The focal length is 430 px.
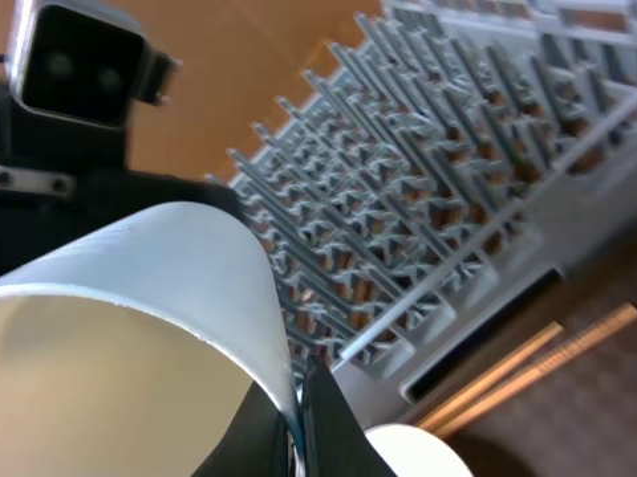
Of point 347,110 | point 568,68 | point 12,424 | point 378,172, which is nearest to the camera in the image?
point 12,424

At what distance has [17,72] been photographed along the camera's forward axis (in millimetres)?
139

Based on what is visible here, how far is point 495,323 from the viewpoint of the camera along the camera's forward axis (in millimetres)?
334

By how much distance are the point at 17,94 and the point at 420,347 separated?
28.5 centimetres

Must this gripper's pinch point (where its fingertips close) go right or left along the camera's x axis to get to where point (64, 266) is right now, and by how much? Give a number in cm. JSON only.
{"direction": "left", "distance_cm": 3.5}

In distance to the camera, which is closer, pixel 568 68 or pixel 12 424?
pixel 12 424

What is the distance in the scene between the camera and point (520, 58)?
446 millimetres

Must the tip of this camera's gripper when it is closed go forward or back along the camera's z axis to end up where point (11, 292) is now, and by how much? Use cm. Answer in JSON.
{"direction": "back", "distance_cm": 3.2}

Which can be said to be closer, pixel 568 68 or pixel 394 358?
pixel 394 358

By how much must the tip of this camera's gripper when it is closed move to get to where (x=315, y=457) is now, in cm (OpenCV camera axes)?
(0.7, -0.5, -3.8)

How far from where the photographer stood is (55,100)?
14.9 cm

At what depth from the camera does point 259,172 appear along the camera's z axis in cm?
63.5

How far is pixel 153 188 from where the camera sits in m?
0.180

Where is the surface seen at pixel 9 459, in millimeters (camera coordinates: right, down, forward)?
(-73, 52, 95)

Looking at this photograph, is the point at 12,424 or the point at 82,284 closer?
the point at 82,284

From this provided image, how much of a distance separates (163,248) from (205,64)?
741mm

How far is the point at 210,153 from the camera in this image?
806 mm

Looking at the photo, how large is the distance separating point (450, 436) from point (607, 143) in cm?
22.9

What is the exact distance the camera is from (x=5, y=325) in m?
0.094

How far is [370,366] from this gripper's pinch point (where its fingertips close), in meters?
0.238

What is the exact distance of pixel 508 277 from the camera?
12.35 inches

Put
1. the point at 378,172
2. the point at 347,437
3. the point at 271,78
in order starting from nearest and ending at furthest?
the point at 347,437 < the point at 378,172 < the point at 271,78

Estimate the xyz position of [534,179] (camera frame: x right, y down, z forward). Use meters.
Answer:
(0.190, -0.053, 0.395)

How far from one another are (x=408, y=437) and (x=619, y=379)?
138mm

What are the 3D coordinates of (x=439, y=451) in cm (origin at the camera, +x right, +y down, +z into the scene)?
(7.9, 14.0, 28.8)

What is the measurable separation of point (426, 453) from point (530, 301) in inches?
5.32

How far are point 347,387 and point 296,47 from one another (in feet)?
2.087
